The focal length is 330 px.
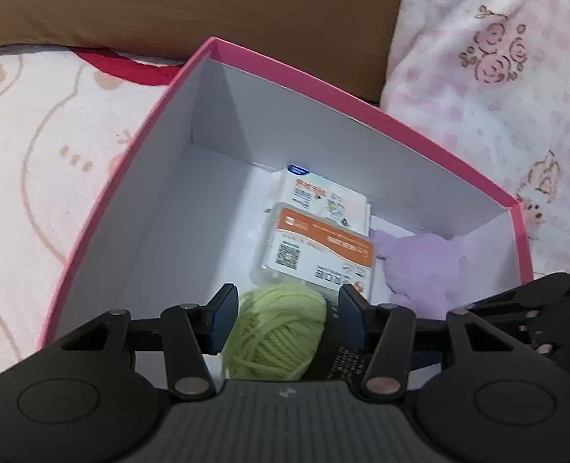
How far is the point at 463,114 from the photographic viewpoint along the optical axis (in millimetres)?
252

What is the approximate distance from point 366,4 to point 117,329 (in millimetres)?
315

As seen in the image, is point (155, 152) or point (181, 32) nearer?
point (155, 152)

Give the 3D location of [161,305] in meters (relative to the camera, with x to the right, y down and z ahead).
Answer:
(-0.085, 0.051, 0.209)

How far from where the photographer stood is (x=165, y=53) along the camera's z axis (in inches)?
10.56

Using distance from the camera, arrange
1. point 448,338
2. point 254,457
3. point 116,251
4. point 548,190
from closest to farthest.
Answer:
point 254,457
point 448,338
point 116,251
point 548,190

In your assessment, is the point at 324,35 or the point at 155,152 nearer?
the point at 155,152

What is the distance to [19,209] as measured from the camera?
0.612ft

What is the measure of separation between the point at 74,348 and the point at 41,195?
7.47 inches

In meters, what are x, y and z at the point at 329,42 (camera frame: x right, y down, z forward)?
(0.043, -0.182, 0.273)

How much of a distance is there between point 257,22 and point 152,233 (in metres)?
0.21

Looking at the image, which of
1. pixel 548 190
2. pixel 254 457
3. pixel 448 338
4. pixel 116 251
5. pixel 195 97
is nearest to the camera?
pixel 254 457

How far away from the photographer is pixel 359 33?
26.6cm

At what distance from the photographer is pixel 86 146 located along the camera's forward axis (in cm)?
22.5

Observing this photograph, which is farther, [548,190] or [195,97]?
[548,190]

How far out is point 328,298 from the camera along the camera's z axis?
226 mm

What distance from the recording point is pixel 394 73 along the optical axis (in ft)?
0.89

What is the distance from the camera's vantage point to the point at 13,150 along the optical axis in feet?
0.64

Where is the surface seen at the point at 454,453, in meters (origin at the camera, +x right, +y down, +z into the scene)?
(0.030, 0.039, 0.041)

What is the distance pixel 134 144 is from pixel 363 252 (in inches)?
7.18

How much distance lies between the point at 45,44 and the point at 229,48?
0.24 metres

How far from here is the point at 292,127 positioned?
0.23 meters

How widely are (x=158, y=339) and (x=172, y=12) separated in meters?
0.29
